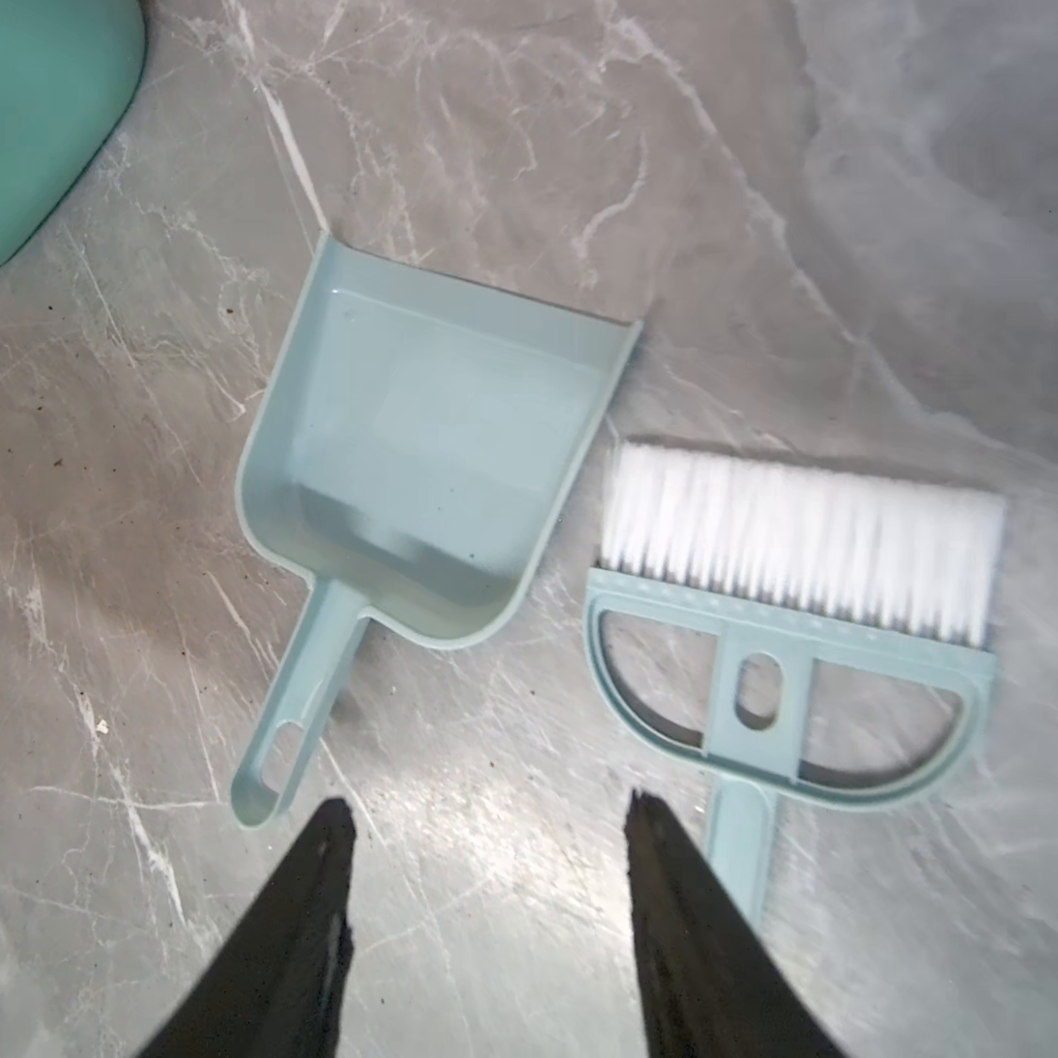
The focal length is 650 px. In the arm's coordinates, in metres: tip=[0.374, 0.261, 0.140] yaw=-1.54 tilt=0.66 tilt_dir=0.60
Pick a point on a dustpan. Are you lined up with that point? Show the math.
Dustpan: pixel (438, 395)
Going straight down, the gripper lands at: (633, 657)
Error right in the picture ≈ -0.068 m
Error up in the picture ≈ 0.084 m
Picture right, in the arm's axes = (cos(yaw), sin(yaw)) = (cos(-1.54), sin(-1.54)) = (0.031, -1.000)
Picture up, in the arm's axes = (-sin(yaw), cos(yaw)) = (1.000, 0.031)
Move = error right × picture right + error up × picture up = -0.068 × (0.031, -1.000) + 0.084 × (1.000, 0.031) = (0.082, 0.071) m
New position = tip + move = (0.374, 0.261) + (0.082, 0.071) = (0.456, 0.332) m
Length of the move = √(0.082² + 0.071²) = 0.108 m
Lined up (within 0.02 m)? 0.108 ≥ 0.02, so no
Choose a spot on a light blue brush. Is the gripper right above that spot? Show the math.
Light blue brush: pixel (812, 564)
Going straight down, the gripper lands at: (633, 657)
Error right in the picture ≈ 0.053 m
Error up in the picture ≈ 0.028 m
Picture right, in the arm's axes = (cos(yaw), sin(yaw)) = (cos(-1.54), sin(-1.54)) = (0.031, -1.000)
Picture up, in the arm's axes = (-sin(yaw), cos(yaw)) = (1.000, 0.031)
Move = error right × picture right + error up × picture up = 0.053 × (0.031, -1.000) + 0.028 × (1.000, 0.031) = (0.030, -0.052) m
New position = tip + move = (0.374, 0.261) + (0.030, -0.052) = (0.404, 0.209) m
Length of the move = √(0.030² + (-0.052)²) = 0.060 m
Lined up (within 0.02 m)? 0.060 ≥ 0.02, so no
